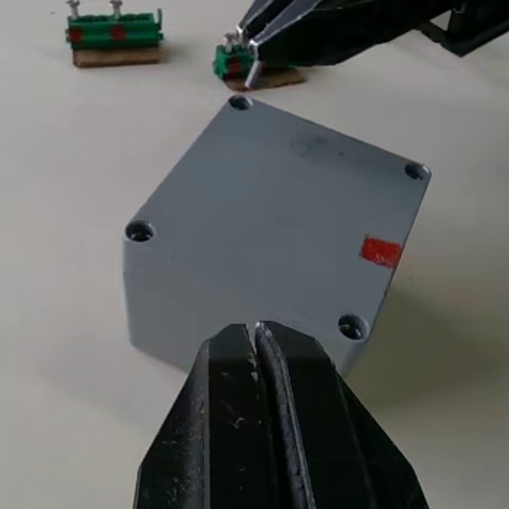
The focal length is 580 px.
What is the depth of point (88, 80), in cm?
28.0
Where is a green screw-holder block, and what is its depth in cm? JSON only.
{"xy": [102, 31], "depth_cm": 28.1}
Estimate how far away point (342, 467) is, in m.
0.061
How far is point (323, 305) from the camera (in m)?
0.145
